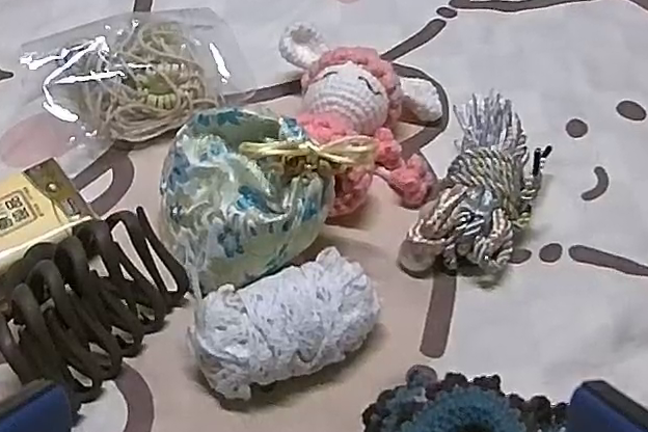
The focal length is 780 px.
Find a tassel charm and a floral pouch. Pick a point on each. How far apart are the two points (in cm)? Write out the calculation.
Tassel charm: pixel (476, 204), depth: about 36.7 cm
Floral pouch: pixel (246, 208), depth: about 33.9 cm
Gap in the image plane: about 10.7 cm
Depth gap = 36.7 - 33.9 = 2.8 cm
Straight-line distance = sqrt(gap in the image plane^2 + depth gap^2) = sqrt(10.7^2 + 2.8^2) = 11.1 cm
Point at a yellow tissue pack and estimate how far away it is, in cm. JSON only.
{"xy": [3, 239], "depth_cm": 34.0}
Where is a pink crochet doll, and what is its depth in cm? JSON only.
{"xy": [359, 109], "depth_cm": 40.3}
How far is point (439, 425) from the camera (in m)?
0.275
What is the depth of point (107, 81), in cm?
41.3
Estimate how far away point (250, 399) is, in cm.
32.6
